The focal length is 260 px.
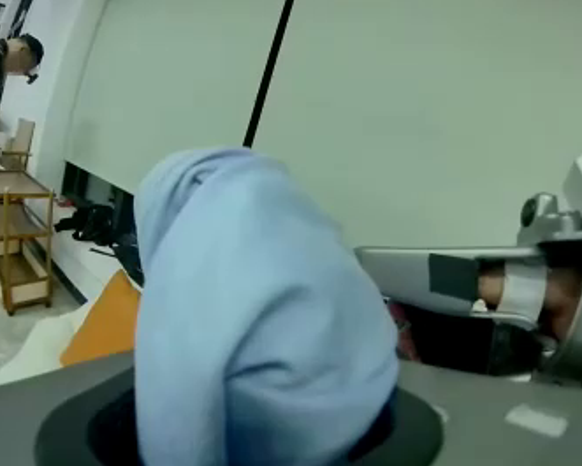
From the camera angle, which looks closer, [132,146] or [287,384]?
[287,384]

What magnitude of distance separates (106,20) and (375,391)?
2653mm

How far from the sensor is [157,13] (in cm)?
121.6

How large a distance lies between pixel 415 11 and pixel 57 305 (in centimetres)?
235.0

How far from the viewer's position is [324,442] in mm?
68

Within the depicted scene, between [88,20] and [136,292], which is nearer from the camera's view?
[136,292]

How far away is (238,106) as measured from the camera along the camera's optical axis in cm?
105.3

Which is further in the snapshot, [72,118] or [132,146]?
[72,118]

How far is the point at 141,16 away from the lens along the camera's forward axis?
4.174 ft

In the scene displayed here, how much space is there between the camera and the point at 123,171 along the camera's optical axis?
4.437 feet

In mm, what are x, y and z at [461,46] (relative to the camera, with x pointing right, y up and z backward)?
(615, 626, -743)

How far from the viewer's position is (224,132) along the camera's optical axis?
1084 mm

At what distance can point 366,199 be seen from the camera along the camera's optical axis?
908 millimetres

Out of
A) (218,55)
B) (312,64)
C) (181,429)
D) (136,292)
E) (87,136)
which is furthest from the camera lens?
(87,136)

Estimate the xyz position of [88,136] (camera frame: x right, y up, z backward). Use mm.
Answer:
(-1438, 697, -1504)

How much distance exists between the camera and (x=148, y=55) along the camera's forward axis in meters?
1.251

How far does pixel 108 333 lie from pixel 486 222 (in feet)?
4.051

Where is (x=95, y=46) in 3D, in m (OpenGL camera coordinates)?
(-1.505, 1.497, -1.475)

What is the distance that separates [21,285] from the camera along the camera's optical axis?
1000mm

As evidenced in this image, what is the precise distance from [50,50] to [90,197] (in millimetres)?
1438

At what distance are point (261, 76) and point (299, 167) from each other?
439 mm

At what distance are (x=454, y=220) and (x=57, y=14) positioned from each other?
3382 mm

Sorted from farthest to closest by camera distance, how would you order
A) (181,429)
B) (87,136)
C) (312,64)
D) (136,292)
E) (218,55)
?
(87,136) > (218,55) > (312,64) > (136,292) > (181,429)
